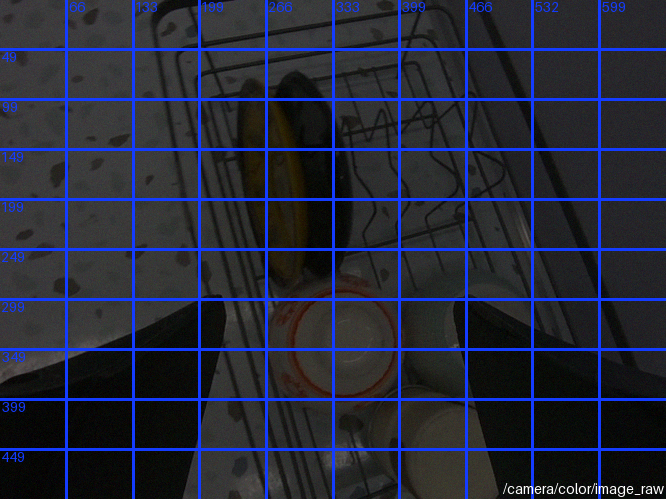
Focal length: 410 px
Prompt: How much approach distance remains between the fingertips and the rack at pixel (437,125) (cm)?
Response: Around 29.1 cm.

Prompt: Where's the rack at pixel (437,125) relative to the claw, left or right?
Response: Right.

